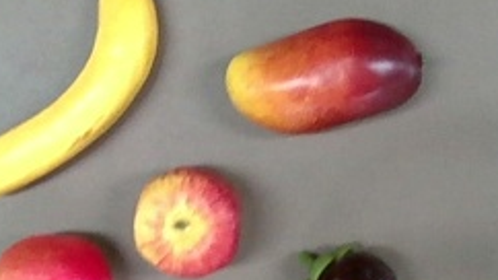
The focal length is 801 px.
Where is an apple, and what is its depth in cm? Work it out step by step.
Position in the image: (190, 221)
Edges: (187, 167), (187, 277)
Size in pixels = 277 − 167 = 110 px
True size ≈ 6.8 cm
Distance = focal length × true size / size in pixels = 801 × 6.8 / 110 = 49.5 cm
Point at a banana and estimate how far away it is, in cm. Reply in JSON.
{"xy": [81, 93], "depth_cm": 50.8}
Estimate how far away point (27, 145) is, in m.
0.515
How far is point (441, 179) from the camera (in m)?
0.545
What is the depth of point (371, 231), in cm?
55.1
